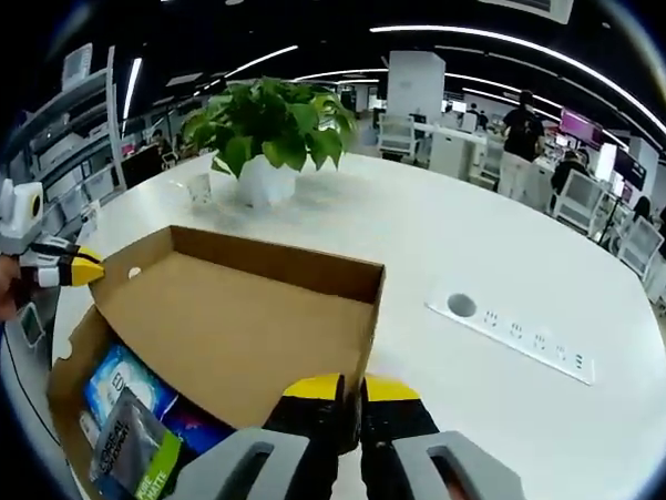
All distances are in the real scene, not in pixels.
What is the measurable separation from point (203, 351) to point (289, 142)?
1.230 ft

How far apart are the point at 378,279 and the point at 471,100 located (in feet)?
20.992

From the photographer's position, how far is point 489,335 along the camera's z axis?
226 mm

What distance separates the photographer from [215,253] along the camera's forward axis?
0.251 m

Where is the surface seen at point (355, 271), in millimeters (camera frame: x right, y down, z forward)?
(19, 18, 199)

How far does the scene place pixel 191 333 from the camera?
0.531ft

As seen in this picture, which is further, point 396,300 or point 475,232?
point 475,232

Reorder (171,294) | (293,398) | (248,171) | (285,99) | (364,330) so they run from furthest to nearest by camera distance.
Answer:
(248,171) → (285,99) → (171,294) → (364,330) → (293,398)

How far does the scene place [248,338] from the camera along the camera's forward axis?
0.163 metres

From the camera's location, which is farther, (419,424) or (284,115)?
(284,115)

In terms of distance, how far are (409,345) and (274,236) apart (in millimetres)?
294

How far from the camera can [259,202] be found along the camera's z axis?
20.05 inches

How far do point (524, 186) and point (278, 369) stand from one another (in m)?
2.781

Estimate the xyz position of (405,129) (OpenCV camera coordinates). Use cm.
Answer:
(89.7, -157.7, 264.2)

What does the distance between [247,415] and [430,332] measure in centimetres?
21.2

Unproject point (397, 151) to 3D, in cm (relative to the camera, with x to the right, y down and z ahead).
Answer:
(81.2, -129.4, 277.8)

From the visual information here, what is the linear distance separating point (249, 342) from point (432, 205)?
50.2 cm

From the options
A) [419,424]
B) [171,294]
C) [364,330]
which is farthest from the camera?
[171,294]

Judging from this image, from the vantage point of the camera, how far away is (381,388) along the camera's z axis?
0.087m

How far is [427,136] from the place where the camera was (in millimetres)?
2700

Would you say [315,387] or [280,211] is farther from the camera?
[280,211]

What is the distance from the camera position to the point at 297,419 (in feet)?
0.212

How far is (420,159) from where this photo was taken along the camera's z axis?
112.10 inches
